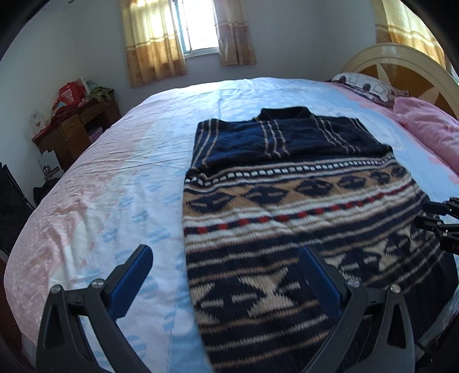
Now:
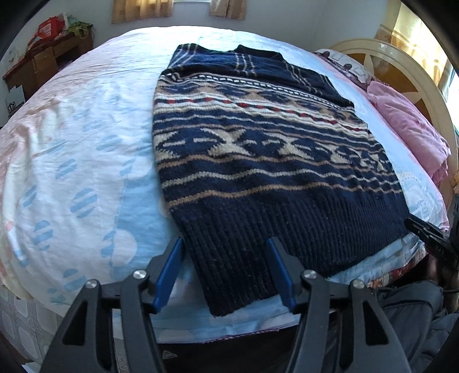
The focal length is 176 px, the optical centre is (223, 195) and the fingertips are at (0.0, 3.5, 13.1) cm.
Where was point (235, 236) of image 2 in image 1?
out of view
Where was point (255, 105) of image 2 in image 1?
[296, 214]
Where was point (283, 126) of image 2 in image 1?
[329, 240]
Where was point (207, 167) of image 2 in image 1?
[247, 332]
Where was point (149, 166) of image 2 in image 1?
[190, 322]
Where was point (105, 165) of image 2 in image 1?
[147, 314]
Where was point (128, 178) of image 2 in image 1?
[172, 333]
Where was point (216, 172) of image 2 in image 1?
[257, 335]
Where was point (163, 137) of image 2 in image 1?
[200, 292]
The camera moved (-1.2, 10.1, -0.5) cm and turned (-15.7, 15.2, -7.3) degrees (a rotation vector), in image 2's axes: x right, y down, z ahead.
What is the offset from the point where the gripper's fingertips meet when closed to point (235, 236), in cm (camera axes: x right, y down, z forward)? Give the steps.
In image 1: out of view, so can't triangulate
Depth by eye: about 11.8 cm
Right of the camera = (x - centre x) * depth / focal length = (235 - 223) * 11.8 / 176 = 0.8 cm
Down from the camera = (y - centre y) * depth / focal length = (236 - 195) * 11.8 / 176 = 2.7 cm
Offset = (right, down, depth) - fingertips = (0.8, 2.7, 11.8) - (0.0, 3.5, 13.1) = (0.8, -0.8, -1.3) cm
If I closed now, would that point be between the fingertips? yes
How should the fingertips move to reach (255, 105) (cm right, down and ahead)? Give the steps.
In image 1: (296, 214)
Lens distortion: too large to triangulate
Depth by eye: about 22.4 cm
Right of the camera: about 4.5 cm
Down from the camera: about -12.8 cm
Offset = (right, down, depth) - fingertips = (4.5, -12.8, 22.4) - (0.0, 3.5, 13.1) = (4.5, -16.3, 9.3) cm
If I closed now, would that point be between the fingertips? no
